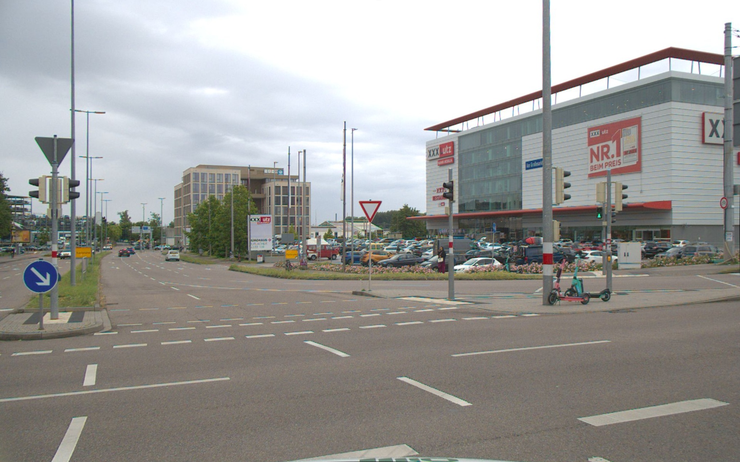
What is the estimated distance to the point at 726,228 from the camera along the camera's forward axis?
1265 inches

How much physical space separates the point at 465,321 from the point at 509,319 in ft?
2.99

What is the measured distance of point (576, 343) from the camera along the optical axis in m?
9.10

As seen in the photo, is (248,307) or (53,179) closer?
(53,179)

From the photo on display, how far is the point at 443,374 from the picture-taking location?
7369 mm

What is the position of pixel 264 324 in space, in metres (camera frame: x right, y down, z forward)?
(-2.31, 1.94, 12.96)

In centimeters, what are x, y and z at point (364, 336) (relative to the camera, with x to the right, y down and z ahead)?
(-20, 179, 1072)

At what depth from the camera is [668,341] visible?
30.0 feet

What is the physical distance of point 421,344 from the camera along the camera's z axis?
948 cm

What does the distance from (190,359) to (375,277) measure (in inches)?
1024

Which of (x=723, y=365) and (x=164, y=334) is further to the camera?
(x=164, y=334)

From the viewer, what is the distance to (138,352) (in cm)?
986

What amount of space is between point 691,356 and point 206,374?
20.0 feet

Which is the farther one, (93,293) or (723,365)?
(93,293)

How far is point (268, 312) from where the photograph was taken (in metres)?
15.7

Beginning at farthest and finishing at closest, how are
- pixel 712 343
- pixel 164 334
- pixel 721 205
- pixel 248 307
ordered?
pixel 721 205, pixel 248 307, pixel 164 334, pixel 712 343

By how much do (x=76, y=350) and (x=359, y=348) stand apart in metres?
4.79

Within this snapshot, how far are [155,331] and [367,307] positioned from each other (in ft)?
18.2

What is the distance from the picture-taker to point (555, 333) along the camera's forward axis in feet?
33.7

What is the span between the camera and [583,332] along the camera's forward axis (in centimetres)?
1031

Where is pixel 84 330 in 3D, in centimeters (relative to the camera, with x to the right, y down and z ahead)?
(-570, 192, 1215)

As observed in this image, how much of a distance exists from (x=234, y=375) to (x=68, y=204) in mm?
9012

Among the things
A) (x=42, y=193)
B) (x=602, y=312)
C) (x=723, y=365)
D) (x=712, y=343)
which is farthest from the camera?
(x=42, y=193)
